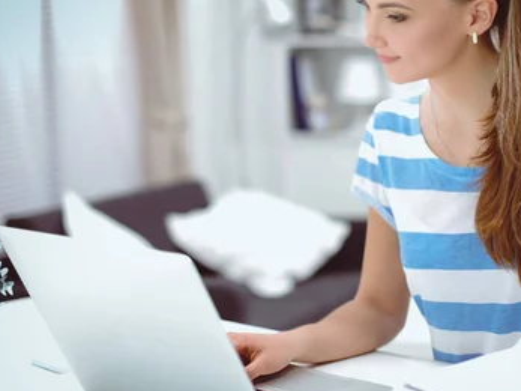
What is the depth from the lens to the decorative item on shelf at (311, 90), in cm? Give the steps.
Opposite edges: (305, 50), (310, 131)
Actual size across the view: about 36.3 cm
Size in pixels = sqrt((310 - 305)^2 + (131 - 50)^2) = 81 px
Focal length: about 1200 px
Depth = focal length * actual size / size in pixels = 1200 * 36.3 / 81 = 537.8 cm
